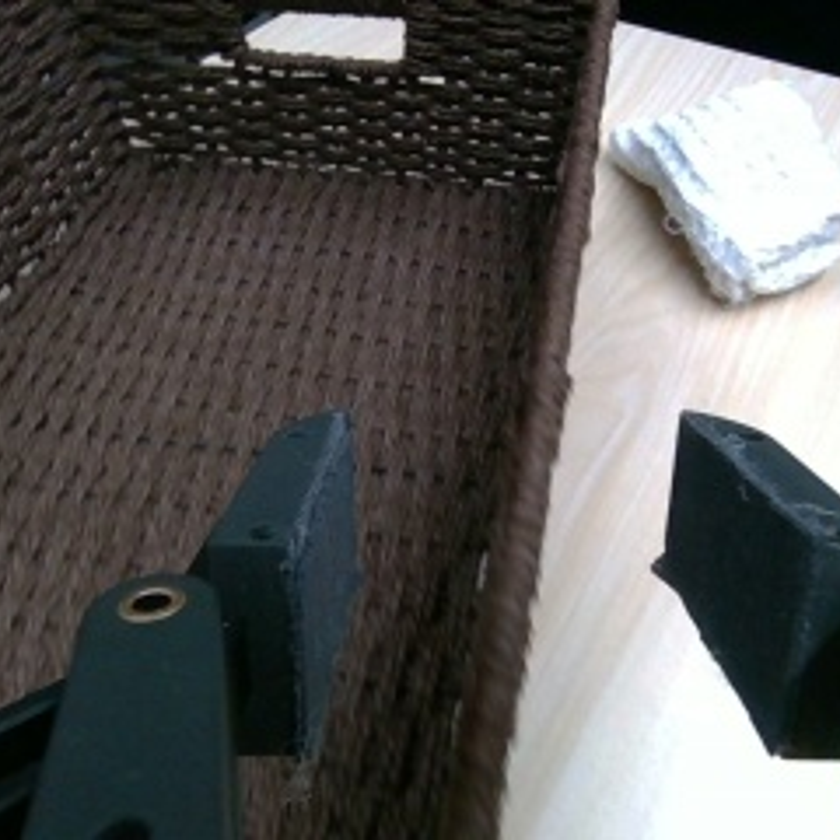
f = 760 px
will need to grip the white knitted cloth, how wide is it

7.8 cm

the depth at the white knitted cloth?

35.0 cm

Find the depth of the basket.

38.5 cm

